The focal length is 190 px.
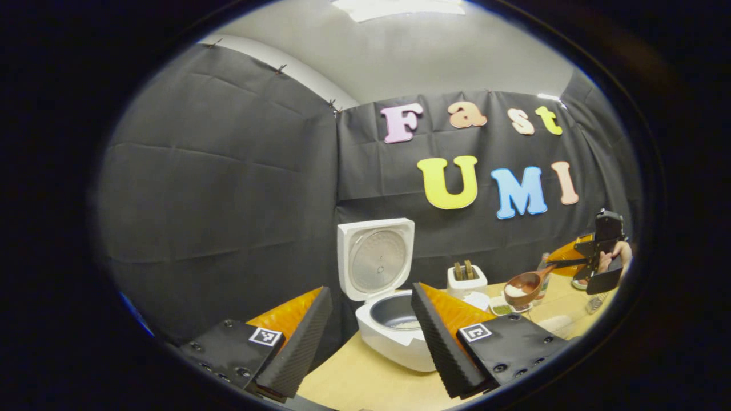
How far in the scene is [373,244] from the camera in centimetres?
49.7

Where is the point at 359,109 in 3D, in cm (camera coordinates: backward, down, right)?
(-126.4, -89.4, -6.4)

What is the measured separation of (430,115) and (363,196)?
0.78 m

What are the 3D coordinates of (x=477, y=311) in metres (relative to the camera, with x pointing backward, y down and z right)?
(-0.085, 0.078, 0.072)

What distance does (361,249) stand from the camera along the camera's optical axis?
0.47 m

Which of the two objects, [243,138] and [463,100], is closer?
[243,138]

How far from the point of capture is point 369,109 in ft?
4.00

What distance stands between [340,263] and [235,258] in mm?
488

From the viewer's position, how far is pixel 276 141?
2.707ft

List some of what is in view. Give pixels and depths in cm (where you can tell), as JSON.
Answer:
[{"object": "wooden spoon", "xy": [522, 287]}, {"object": "white chopstick holder", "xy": [467, 285], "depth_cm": 49.6}, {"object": "white rice cooker", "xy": [394, 342], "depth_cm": 30.0}]

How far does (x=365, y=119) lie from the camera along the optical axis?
1213 millimetres

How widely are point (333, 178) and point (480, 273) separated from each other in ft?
3.54

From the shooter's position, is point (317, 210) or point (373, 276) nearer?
point (373, 276)

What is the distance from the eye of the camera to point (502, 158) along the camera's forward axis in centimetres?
80.5

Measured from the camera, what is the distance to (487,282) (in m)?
0.76

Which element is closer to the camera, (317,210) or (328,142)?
(317,210)

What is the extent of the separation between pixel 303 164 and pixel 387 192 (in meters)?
0.54

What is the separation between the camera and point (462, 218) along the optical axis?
2.891 ft
